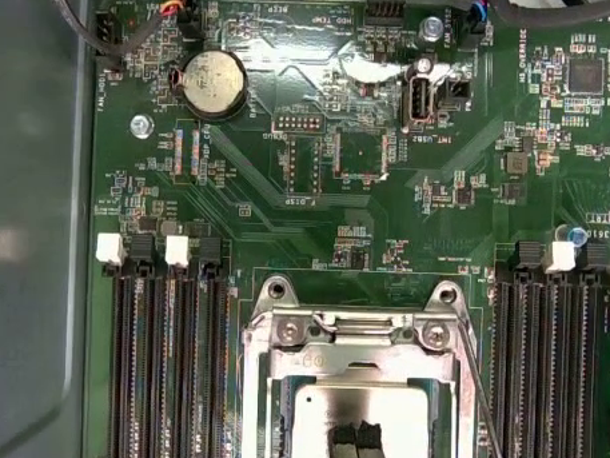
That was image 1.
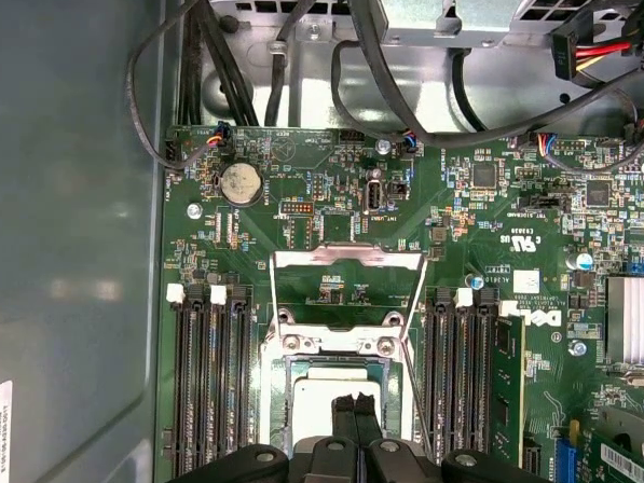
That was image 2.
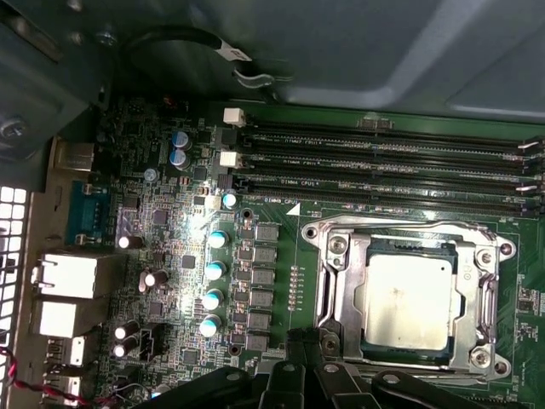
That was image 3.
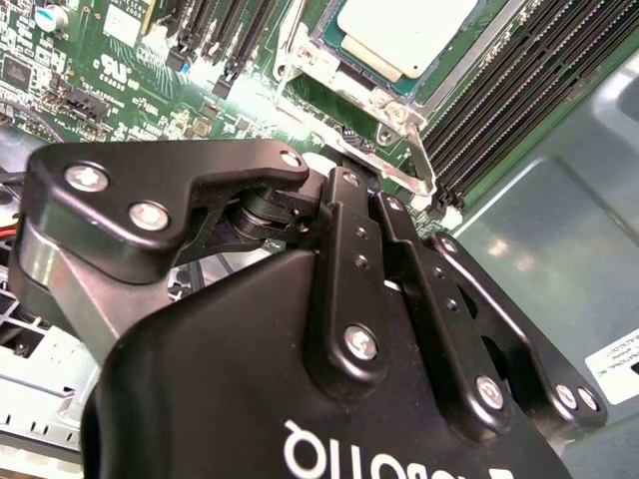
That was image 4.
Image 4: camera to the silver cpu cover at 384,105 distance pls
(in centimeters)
17.5
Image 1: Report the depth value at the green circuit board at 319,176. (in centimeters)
17.4
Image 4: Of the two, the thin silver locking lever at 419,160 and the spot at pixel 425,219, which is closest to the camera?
thin silver locking lever at 419,160
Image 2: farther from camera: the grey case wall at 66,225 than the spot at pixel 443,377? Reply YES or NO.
NO
